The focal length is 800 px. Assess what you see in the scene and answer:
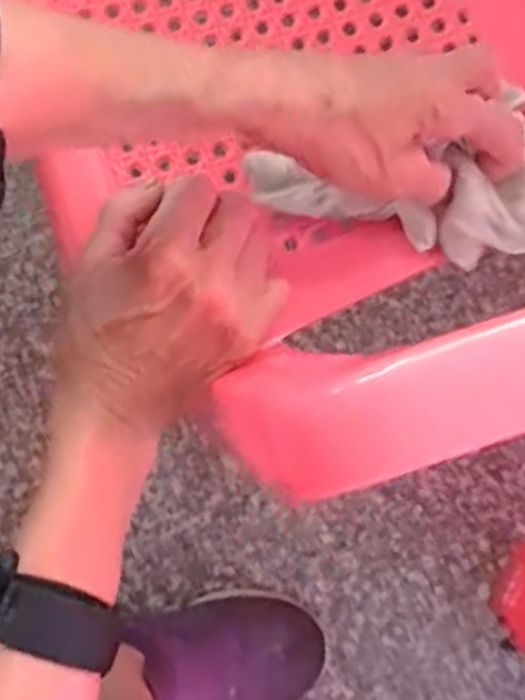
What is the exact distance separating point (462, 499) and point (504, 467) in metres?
0.048

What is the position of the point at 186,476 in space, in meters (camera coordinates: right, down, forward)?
(-0.069, 0.105, 0.725)

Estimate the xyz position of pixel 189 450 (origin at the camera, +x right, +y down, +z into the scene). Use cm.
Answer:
(-6.6, 8.4, 72.4)

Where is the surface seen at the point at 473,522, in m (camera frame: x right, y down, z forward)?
(0.178, 0.142, 0.761)

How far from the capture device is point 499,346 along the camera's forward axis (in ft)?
0.791

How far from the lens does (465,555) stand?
0.761m

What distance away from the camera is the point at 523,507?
0.769 m

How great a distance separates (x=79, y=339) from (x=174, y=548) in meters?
0.403

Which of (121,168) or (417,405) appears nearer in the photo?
(417,405)

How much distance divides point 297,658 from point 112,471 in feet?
1.298

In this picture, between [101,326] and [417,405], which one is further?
[101,326]

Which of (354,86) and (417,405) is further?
(354,86)

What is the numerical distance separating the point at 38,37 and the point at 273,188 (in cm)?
18.7

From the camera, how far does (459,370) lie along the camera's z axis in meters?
0.240

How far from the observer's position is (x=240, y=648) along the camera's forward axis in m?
0.683

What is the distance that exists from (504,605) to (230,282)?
515 millimetres

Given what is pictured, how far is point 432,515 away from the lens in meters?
0.758

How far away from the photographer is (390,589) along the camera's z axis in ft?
2.474

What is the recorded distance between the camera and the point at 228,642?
2.231 ft

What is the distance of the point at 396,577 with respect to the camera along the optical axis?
2.474ft

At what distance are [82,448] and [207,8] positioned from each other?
25.8cm

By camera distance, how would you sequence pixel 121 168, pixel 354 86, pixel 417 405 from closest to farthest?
pixel 417 405, pixel 354 86, pixel 121 168

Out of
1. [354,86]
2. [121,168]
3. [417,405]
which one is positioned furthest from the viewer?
[121,168]
